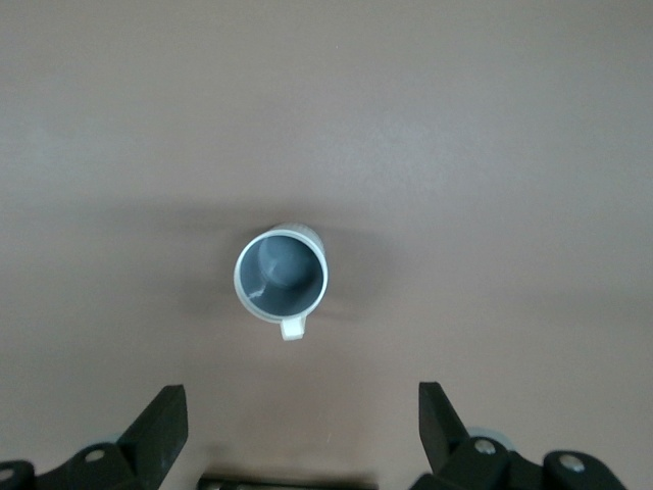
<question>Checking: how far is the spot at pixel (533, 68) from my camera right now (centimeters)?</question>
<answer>39.8 cm</answer>
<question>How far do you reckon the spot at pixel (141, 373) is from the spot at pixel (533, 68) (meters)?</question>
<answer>0.545 m</answer>
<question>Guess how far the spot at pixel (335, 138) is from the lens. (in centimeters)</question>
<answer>41.3 cm</answer>
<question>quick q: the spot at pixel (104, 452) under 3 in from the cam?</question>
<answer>No</answer>
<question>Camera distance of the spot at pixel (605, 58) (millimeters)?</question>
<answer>395 mm</answer>
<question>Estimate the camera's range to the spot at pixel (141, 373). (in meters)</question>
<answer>0.463 m</answer>
